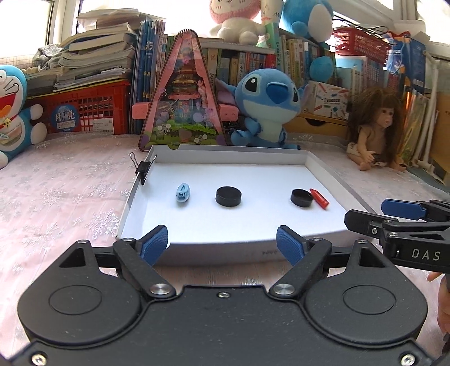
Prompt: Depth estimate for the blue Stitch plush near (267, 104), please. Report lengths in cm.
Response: approximately 39.7 centimeters

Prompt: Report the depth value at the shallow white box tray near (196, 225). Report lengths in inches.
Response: approximately 9.1 inches

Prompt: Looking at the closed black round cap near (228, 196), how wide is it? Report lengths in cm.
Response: approximately 3.3 centimeters

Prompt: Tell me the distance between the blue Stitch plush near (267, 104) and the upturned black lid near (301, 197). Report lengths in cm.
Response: approximately 21.0 centimeters

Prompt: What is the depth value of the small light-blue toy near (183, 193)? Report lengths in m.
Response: approximately 0.262 meters

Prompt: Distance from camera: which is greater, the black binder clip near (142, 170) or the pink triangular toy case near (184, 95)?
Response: the pink triangular toy case

